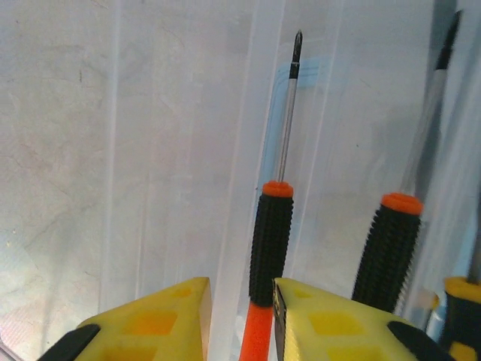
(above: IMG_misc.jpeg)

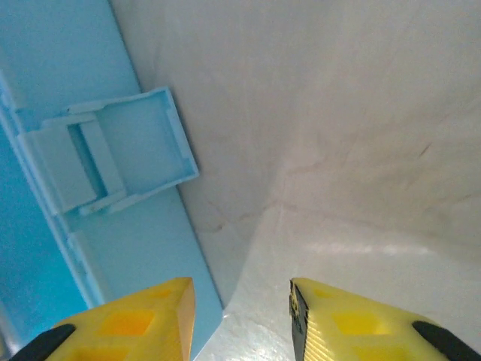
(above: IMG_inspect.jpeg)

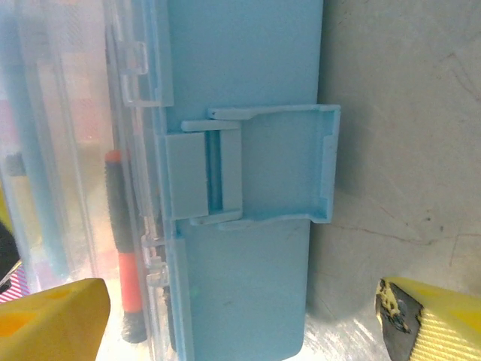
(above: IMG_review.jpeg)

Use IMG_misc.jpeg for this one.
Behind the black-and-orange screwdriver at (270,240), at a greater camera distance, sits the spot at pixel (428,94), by 6.8 cm.
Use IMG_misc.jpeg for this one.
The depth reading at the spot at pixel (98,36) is 30.0 cm.
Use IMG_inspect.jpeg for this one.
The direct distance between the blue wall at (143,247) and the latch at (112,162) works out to 4.5 cm.
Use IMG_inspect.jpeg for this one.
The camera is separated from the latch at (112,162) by 13.2 cm.
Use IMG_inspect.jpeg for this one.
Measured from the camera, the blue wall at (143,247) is 14.8 cm away.
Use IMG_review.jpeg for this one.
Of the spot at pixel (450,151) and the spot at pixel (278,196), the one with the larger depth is the spot at pixel (278,196).
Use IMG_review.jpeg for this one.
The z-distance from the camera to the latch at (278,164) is 12.1 cm.
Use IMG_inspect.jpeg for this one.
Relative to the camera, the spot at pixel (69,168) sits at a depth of 11.8 cm.
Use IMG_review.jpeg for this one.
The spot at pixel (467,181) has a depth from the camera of 8.4 cm.
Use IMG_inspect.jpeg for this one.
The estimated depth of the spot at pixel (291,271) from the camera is 13.9 cm.
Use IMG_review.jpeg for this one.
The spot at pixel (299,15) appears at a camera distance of 11.4 cm.
